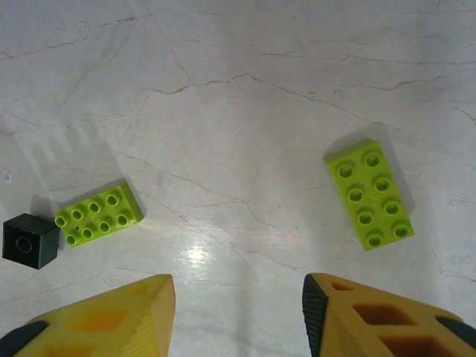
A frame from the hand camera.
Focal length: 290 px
How far away along the pointing direction is the lime green lego seen at (370, 193) from the gripper fingertips?
8.6 cm.
If the gripper moves 24 cm in the direction it points, is it still short of the black lego seen at (30, 239), or not?
Nope.
Align with the black lego seen at (30, 239): left or right?
Left.
In this picture, the lime green lego seen at (370, 193) is left of the gripper or right?
Right.
